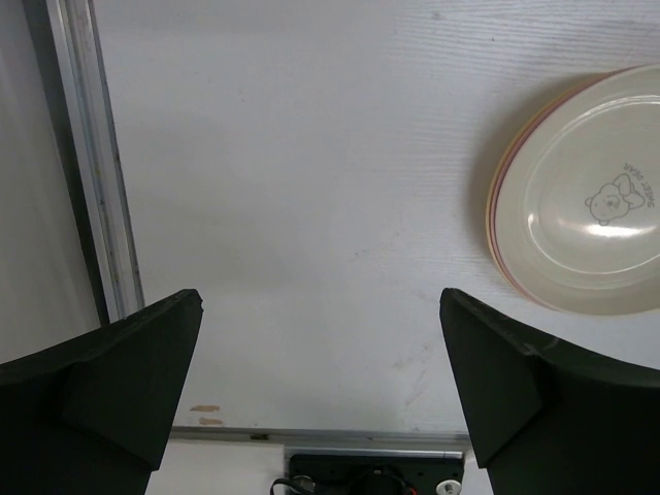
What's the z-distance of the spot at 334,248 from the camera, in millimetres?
357
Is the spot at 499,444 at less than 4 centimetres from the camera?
No
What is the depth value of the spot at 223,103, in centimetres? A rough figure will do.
31
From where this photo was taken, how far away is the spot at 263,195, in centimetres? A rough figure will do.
34
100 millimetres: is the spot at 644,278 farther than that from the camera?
Yes
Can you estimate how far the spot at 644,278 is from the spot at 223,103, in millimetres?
378
